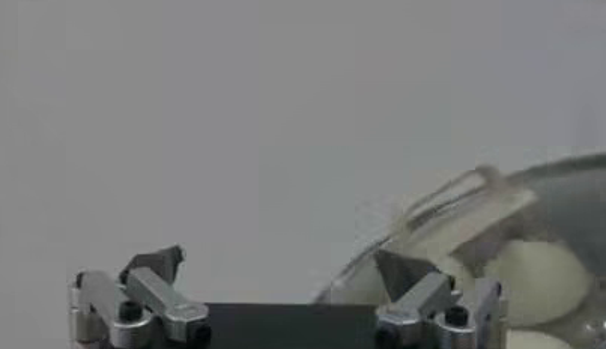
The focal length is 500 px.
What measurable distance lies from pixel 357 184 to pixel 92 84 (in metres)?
0.391

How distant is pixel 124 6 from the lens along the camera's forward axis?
64.7 cm

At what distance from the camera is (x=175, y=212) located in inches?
26.82

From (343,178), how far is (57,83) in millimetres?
416

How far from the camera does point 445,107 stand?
27.79 inches

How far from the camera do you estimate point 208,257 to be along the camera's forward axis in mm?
691

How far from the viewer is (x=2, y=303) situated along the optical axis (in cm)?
66.5

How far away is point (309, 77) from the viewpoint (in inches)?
26.89

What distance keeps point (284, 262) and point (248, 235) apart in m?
0.063

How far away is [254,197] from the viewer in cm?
69.1

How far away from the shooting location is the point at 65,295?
0.672m

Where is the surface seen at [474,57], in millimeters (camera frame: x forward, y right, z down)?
(703, 237, -162)

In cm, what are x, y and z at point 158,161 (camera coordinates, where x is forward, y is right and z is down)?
(67.3, -20.0, -1.8)

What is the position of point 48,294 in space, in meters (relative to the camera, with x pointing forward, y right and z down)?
(0.671, -0.354, 0.167)

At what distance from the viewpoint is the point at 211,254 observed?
2.269 feet

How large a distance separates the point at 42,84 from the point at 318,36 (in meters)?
0.385

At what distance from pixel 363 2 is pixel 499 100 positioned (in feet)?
0.771

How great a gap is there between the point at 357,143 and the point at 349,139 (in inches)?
0.48
